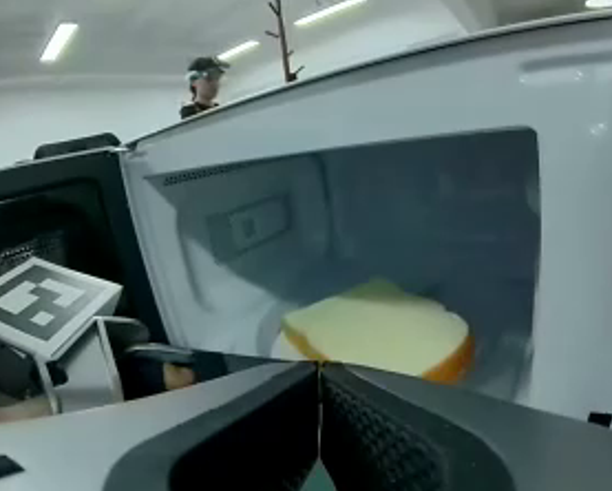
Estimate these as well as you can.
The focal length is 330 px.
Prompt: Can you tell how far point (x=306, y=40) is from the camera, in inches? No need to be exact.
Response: Point (x=306, y=40) sits about 194 inches away.

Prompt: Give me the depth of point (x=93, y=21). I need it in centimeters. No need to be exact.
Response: Looks like 347 centimeters.

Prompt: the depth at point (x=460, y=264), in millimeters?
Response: The depth is 355 millimeters.

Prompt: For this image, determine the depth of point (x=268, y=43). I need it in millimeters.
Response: Somewhere near 4780 millimeters.

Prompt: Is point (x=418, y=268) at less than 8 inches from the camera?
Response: No

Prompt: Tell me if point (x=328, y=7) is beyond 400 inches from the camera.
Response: No

